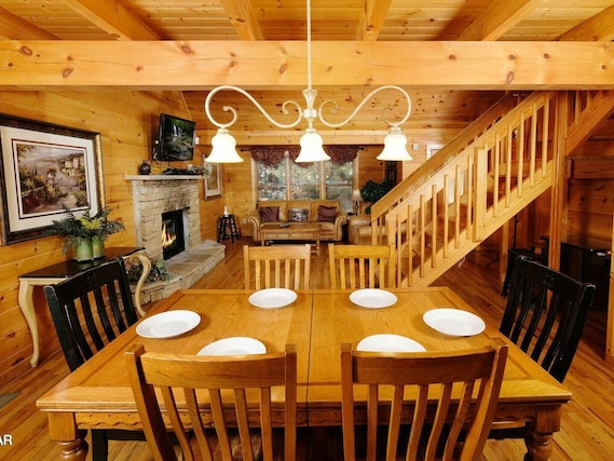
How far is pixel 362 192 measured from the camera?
8440 mm

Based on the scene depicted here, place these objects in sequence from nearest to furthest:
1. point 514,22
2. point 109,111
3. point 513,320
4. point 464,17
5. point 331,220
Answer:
point 513,320 → point 514,22 → point 464,17 → point 109,111 → point 331,220

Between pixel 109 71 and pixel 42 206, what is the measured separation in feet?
4.25

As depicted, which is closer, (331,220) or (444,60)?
(444,60)

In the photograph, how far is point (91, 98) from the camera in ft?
11.7

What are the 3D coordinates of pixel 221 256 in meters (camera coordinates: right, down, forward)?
(-1.41, 0.43, 6.44)

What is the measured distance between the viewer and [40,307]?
2976mm

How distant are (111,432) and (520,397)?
147 centimetres

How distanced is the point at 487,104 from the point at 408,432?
5.99 m

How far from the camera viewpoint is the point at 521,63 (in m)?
2.35

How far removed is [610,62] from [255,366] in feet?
9.27

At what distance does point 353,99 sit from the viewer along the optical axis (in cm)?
608

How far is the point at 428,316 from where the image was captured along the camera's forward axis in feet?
5.64

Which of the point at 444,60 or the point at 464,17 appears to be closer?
the point at 444,60

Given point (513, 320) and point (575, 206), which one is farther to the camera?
point (575, 206)

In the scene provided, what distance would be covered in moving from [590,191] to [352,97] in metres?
3.45

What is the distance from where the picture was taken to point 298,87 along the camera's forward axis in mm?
2518

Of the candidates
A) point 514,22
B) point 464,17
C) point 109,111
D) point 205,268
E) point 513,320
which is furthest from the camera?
point 205,268

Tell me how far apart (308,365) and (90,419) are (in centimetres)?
70

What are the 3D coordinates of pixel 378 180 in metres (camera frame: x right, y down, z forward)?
(1.66, -1.15, 9.00)

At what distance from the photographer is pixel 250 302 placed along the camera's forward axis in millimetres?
1980

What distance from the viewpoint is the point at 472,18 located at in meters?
2.85

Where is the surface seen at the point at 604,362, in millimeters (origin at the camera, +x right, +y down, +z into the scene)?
(2157, 954, 2797)
